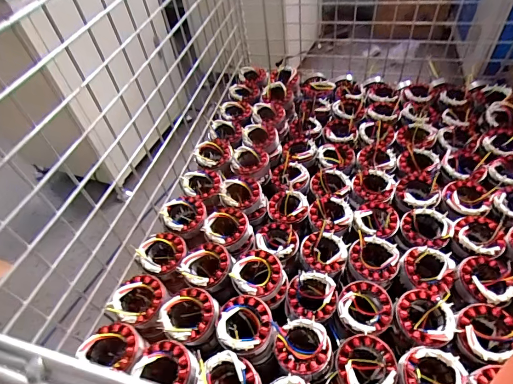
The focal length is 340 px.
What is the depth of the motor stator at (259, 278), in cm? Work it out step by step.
Opposite edges: (234, 263), (281, 285)
Physical size: about 9.0 cm
Apparent size = sqrt((281 - 234)^2 + (285 - 263)^2) = 52 px
Distance from the camera = focal length * physical size / apparent size = 340 * 9.0 / 52 = 58.8 cm
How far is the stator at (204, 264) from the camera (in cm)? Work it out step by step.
Opposite edges: (217, 244), (194, 287)
Physical size: about 8.9 cm
Apparent size = sqrt((217 - 194)^2 + (287 - 244)^2) = 49 px
Distance from the camera = focal length * physical size / apparent size = 340 * 8.9 / 49 = 61.8 cm
